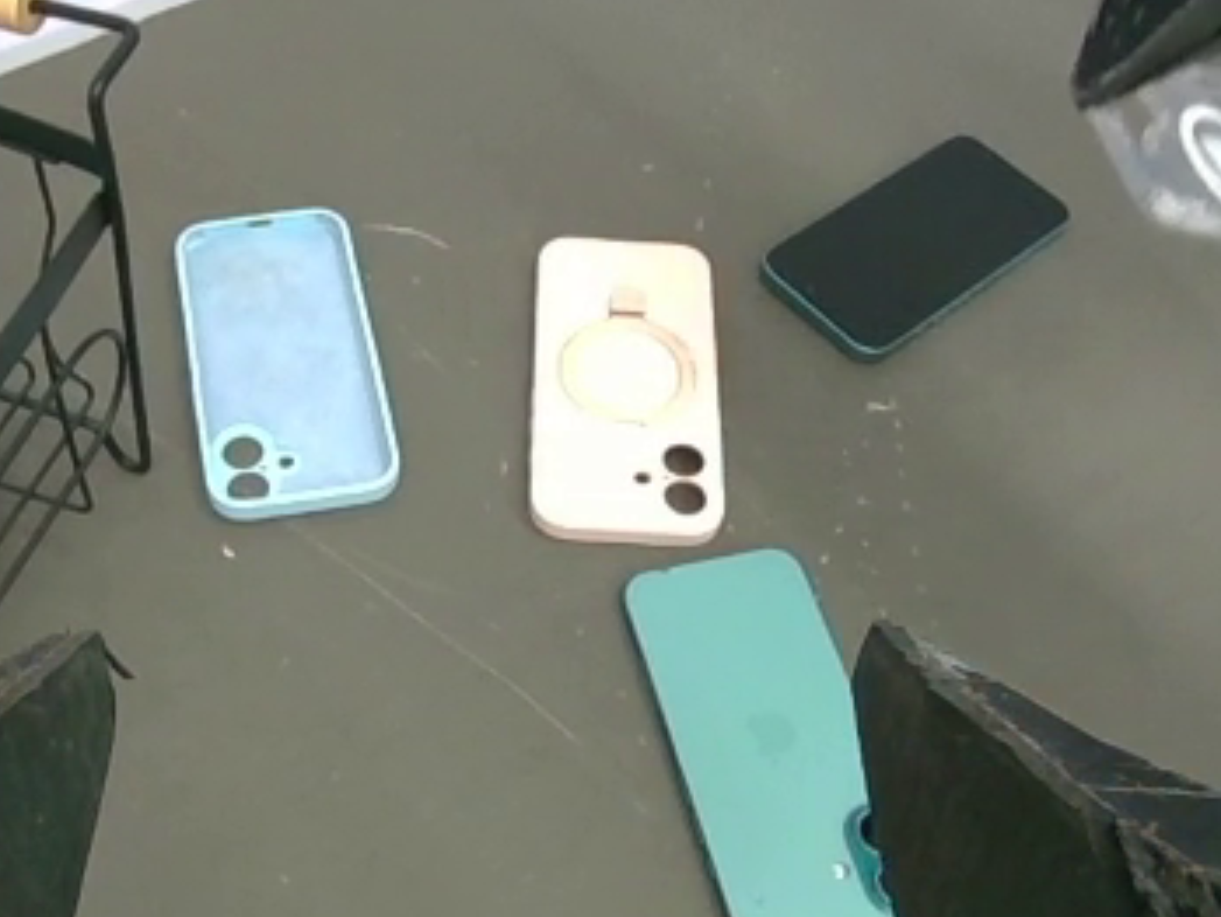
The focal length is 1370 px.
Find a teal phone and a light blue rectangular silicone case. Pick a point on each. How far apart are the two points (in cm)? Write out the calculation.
Teal phone: pixel (736, 642), depth ≈ 50.2 cm
Light blue rectangular silicone case: pixel (285, 365), depth ≈ 56.9 cm
Offset across the image ≈ 20.5 cm
Depth offset = 56.9 - 50.2 = 6.7 cm
Distance = √(offset across the image² + depth offset²) = √(20.5² + 6.7²) = 21.6 cm
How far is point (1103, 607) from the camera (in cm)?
52.1
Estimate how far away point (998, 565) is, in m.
0.53
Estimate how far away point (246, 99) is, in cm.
66.5
